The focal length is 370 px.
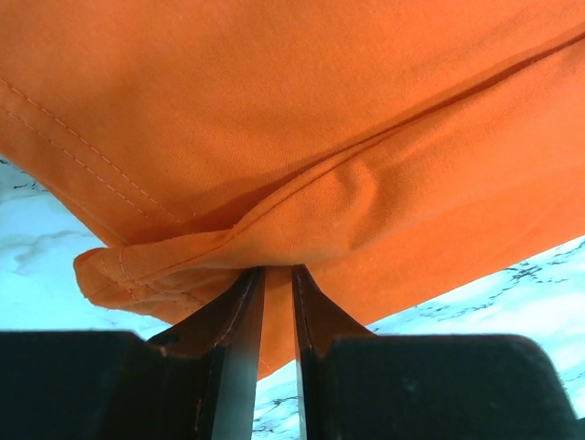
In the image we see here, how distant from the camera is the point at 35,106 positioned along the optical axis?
4.10 inches

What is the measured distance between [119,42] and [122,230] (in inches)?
2.37

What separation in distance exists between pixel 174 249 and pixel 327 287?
0.216ft

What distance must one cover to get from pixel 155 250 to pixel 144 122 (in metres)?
0.040

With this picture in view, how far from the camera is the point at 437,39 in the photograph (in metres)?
0.111

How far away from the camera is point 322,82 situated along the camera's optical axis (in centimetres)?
11.3

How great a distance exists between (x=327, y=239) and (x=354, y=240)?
0.011 meters

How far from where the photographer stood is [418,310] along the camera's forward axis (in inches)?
7.13

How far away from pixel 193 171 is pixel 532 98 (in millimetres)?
114

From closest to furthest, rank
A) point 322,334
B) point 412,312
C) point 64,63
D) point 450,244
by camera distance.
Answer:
point 322,334 < point 64,63 < point 450,244 < point 412,312

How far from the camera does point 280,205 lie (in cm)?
12.3

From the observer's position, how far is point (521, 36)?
11.3 cm

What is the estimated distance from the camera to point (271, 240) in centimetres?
12.3

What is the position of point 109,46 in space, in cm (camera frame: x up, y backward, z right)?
(4.7, -9.9, -5.0)

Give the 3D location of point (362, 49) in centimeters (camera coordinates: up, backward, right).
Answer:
(5.1, -10.9, 2.1)

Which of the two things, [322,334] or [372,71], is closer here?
[322,334]

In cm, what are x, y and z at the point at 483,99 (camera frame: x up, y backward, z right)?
(3.9, -11.8, 6.2)

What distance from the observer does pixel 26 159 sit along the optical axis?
110 mm

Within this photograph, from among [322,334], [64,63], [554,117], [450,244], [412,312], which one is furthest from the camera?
[412,312]

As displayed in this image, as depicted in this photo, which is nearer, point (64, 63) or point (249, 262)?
point (64, 63)

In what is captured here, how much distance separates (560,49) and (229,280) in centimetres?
13.6

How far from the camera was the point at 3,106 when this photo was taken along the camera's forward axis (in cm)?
10.2

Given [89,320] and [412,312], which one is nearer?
[89,320]
